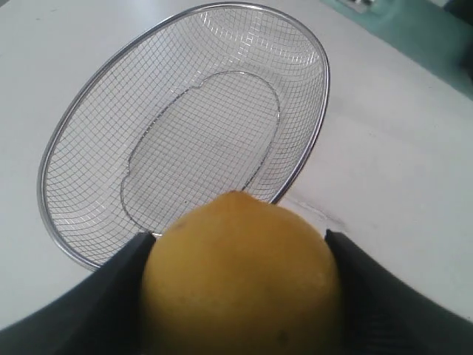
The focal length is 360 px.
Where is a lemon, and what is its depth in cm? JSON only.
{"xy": [240, 277], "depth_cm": 8.4}
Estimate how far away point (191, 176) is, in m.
0.36
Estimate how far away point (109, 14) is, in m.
0.48
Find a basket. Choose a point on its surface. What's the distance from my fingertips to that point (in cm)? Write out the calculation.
Where the fingertips would meet: pixel (241, 258), depth ≈ 12.0 cm
Basket: pixel (74, 133), depth ≈ 33.4 cm
Forward = object depth - fingertip depth = 33.4 - 12.0 = 21.4 cm
Right of the fingertips ≈ -14.9 cm
Down from the fingertips ≈ -5.7 cm
Distance = √(forward² + right² + down²) = √(21.4² + (-14.9)² + (-5.7)²) = 26.7 cm
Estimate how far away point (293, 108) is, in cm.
38.1
